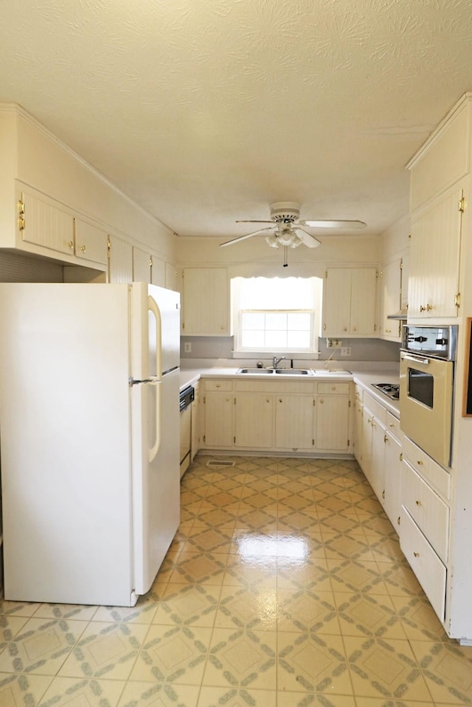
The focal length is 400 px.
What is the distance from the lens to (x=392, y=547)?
2.67 meters

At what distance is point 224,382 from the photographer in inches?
171

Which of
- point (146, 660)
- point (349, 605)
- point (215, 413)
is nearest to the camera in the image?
point (146, 660)

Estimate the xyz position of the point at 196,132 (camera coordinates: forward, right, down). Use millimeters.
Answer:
(2031, -201, -1125)

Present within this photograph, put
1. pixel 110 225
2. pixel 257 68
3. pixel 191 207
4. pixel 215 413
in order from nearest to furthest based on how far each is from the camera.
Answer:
1. pixel 257 68
2. pixel 110 225
3. pixel 191 207
4. pixel 215 413

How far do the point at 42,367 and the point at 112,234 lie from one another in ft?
4.12

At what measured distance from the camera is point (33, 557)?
2.13 metres

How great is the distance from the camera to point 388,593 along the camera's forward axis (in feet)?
7.30

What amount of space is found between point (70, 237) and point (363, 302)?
10.3 ft

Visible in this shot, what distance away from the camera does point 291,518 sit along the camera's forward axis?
307cm

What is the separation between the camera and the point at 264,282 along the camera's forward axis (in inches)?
190

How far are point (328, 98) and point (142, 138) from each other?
0.98m

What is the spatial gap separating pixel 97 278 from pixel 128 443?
134 cm

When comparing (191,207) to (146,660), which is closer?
(146,660)

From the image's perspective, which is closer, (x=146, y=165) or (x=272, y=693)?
(x=272, y=693)

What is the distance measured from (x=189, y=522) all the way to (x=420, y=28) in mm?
3051

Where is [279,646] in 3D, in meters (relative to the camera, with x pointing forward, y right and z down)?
(1.87, 0.20, 1.36)

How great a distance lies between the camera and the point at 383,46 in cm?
135

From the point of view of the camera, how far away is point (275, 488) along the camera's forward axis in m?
3.60

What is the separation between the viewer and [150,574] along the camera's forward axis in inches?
85.0

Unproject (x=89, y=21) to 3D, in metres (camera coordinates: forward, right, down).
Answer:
(1.28, -0.47, -1.06)

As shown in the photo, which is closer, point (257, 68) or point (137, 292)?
point (257, 68)

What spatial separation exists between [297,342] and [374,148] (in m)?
2.84
